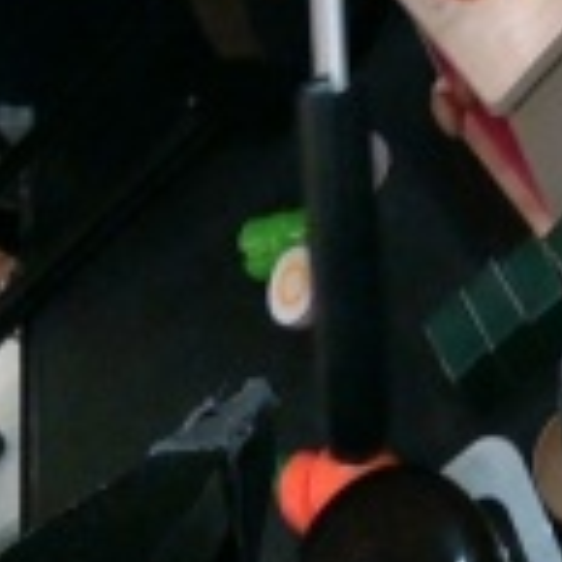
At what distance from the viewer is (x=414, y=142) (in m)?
0.533

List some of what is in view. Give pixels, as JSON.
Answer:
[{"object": "handle", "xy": [331, 181]}]

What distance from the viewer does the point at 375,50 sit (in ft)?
1.972

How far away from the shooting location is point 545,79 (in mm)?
356

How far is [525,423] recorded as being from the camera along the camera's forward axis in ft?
1.289

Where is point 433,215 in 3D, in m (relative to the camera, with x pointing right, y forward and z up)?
(0.101, 0.495, 0.032)

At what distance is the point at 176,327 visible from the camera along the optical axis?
1.934 feet

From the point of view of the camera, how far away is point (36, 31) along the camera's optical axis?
766 mm

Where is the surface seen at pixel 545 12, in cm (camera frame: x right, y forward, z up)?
(12.5, 34.9, 9.6)

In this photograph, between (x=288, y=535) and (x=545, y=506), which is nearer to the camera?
(x=545, y=506)

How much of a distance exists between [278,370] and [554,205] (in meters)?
0.199

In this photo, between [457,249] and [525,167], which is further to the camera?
[457,249]

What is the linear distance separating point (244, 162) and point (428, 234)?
0.188 meters

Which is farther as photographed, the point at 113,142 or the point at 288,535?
the point at 113,142

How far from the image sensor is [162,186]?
66.7 centimetres

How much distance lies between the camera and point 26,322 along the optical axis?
2.311ft

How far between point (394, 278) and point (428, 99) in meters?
0.112

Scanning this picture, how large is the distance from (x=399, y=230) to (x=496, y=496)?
0.620 ft
